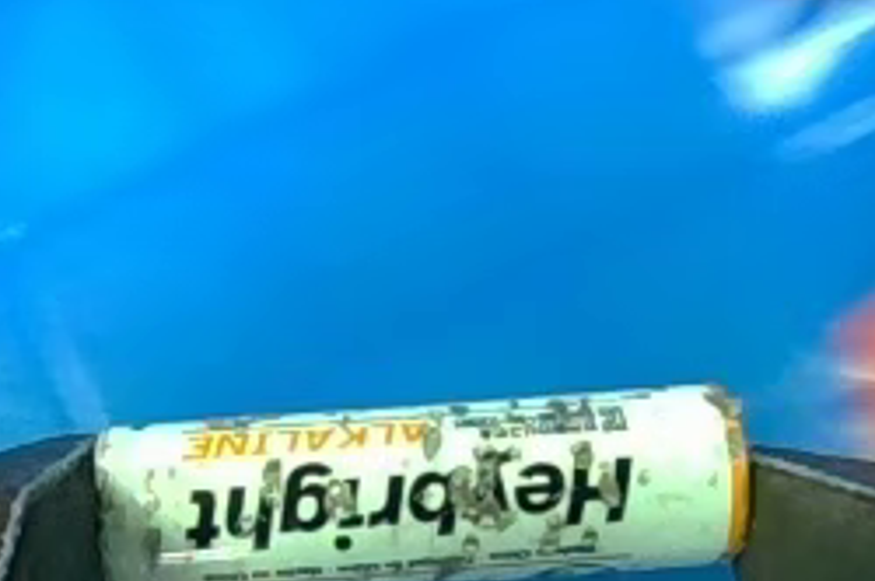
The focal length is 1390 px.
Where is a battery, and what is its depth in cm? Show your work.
Location: (502, 488)
Opposite edges: (103, 517), (746, 471)
Apparent span = √((746 − 103)² + (517 − 471)²) = 645 px
Physical span ≈ 4.9 cm
Distance = focal length × physical span ÷ apparent span = 1390 × 4.9 ÷ 645 = 10.6 cm
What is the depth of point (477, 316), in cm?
13.0
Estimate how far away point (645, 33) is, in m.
0.142
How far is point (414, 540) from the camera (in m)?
0.106
